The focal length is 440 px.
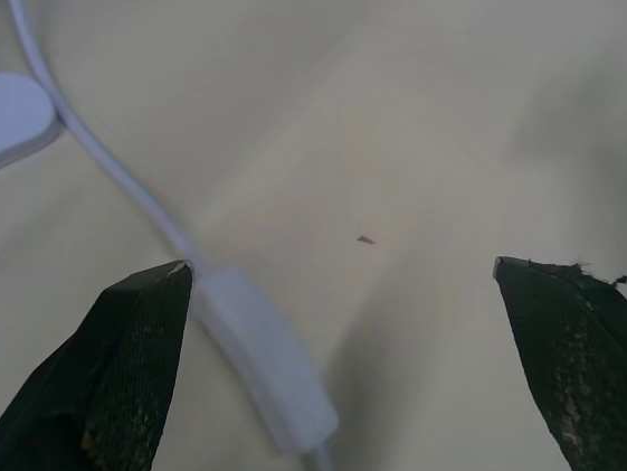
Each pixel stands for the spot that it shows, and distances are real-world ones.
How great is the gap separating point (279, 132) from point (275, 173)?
23mm

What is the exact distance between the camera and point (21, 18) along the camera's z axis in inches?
7.46

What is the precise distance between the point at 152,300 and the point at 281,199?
0.351ft

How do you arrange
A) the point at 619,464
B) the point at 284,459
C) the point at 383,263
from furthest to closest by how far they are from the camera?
1. the point at 383,263
2. the point at 284,459
3. the point at 619,464

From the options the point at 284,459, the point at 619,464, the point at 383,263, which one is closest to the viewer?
the point at 619,464

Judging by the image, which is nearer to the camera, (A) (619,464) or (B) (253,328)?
(A) (619,464)

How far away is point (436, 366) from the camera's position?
16.0 centimetres

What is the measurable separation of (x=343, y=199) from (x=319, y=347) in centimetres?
6.5

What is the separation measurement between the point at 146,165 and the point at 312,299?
0.274ft

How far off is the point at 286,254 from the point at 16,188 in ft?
0.332

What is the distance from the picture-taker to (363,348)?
15.9 cm

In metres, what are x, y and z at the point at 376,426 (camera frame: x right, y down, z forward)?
(0.021, 0.064, 0.146)

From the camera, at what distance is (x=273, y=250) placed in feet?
0.555

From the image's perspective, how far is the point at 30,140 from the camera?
0.524ft

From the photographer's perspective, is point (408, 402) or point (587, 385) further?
point (408, 402)

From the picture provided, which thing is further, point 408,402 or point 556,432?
point 408,402

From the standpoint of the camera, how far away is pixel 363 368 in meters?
0.155

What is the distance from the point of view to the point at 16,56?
18.0 cm

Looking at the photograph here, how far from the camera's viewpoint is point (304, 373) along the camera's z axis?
147 mm

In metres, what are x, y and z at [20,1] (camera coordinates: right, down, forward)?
(-0.131, -0.105, 0.193)

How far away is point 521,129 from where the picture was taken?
0.781ft

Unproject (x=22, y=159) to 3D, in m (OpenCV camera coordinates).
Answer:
(-0.109, -0.029, 0.163)

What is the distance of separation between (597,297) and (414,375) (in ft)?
0.308
